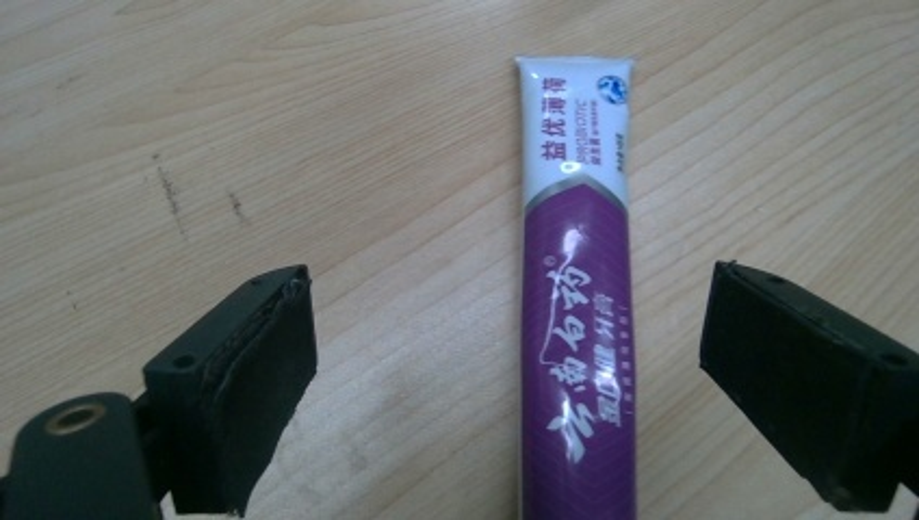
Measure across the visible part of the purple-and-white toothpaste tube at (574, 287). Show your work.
Physical span ≈ 3.2 cm
Opposite edges: (523, 288), (629, 287)
Span in pixels = √((629 - 523)² + (288 - 287)²) = 106 px
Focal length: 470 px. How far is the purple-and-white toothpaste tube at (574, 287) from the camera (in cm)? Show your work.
Distance from the camera = focal length · physical span / span in pixels = 470 · 3.2 / 106 = 14.2 cm
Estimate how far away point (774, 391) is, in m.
0.078
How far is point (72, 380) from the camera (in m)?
0.156
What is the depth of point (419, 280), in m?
0.164
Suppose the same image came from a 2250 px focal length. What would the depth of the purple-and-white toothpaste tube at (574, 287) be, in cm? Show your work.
Distance from the camera = focal length · physical span / span in pixels = 2250 · 3.2 / 106 = 67.9 cm
